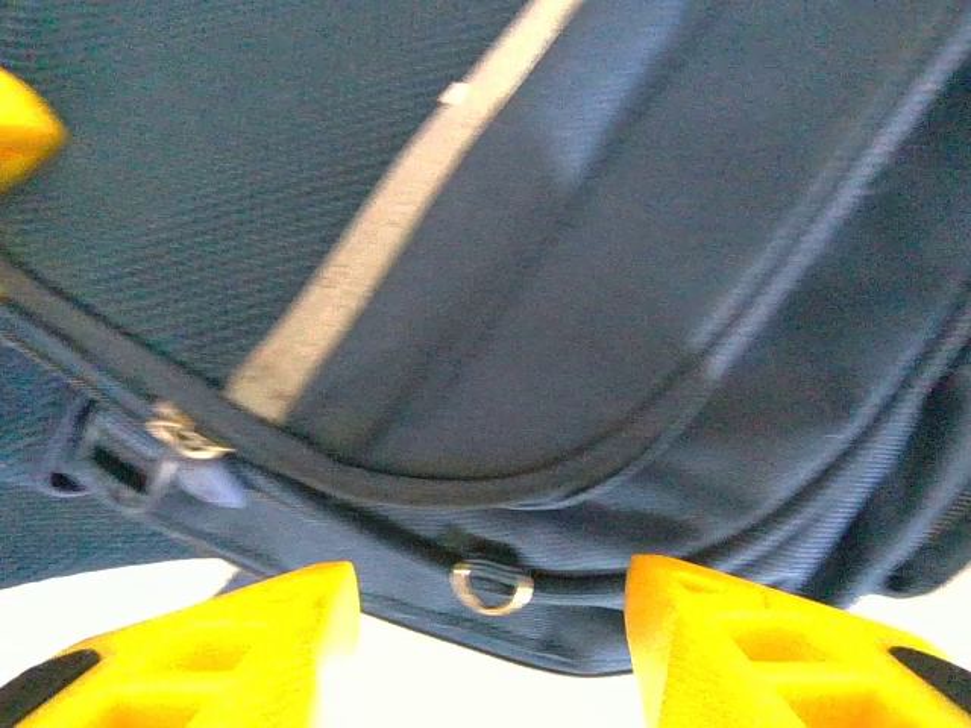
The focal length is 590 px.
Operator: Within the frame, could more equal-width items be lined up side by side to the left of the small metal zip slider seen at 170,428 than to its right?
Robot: No.
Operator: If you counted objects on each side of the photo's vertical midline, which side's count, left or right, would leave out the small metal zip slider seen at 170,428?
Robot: Right.
